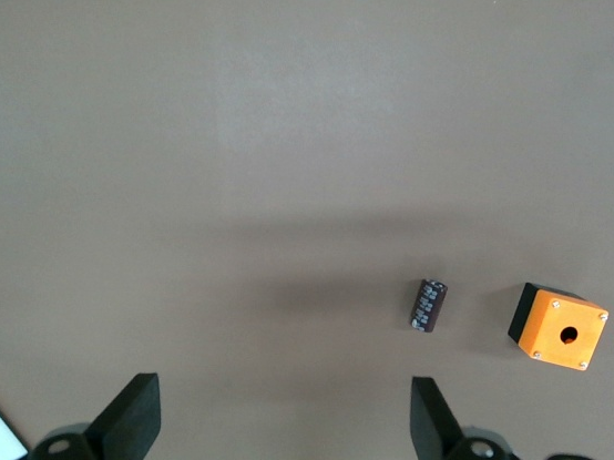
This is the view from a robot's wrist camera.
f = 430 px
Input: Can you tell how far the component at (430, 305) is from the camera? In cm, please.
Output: The z-distance from the camera to the component at (430, 305) is 52.5 cm.
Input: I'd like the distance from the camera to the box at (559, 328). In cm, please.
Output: The estimated depth of the box at (559, 328) from the camera is 49.2 cm.
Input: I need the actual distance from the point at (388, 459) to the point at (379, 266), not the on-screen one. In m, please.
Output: The point at (388, 459) and the point at (379, 266) sit about 0.286 m from each other.
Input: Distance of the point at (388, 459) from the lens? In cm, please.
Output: Seen from the camera, the point at (388, 459) lies at a depth of 60.2 cm.
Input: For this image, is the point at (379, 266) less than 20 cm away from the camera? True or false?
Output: false
